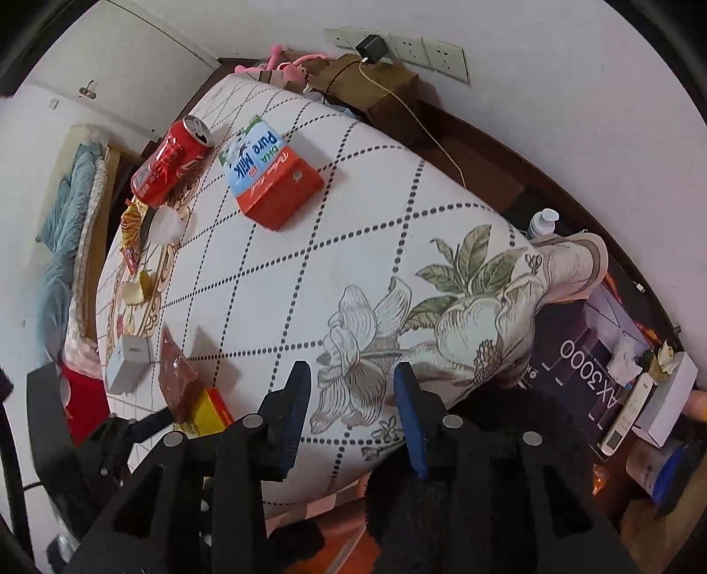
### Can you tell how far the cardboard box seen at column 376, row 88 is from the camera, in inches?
17.9

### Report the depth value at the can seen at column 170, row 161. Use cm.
22.4

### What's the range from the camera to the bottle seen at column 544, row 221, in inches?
13.9

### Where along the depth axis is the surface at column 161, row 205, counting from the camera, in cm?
26.8

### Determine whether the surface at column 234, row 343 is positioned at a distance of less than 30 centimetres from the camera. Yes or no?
yes

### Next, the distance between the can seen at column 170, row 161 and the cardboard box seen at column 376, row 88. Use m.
0.456

